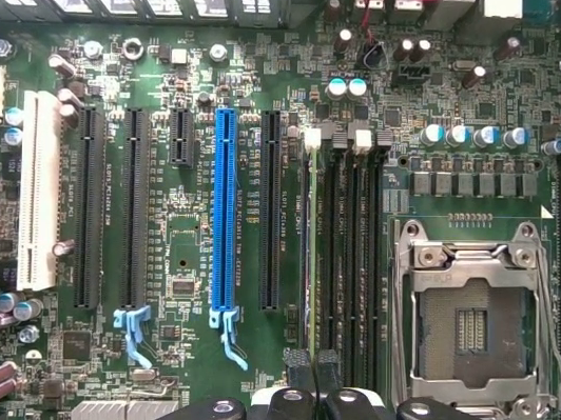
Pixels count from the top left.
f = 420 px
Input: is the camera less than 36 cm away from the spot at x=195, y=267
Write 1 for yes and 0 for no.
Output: 1
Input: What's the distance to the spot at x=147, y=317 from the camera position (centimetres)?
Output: 19.0 cm
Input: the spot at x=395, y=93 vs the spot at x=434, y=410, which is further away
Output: the spot at x=395, y=93
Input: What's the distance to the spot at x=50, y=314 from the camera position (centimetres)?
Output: 19.1 cm
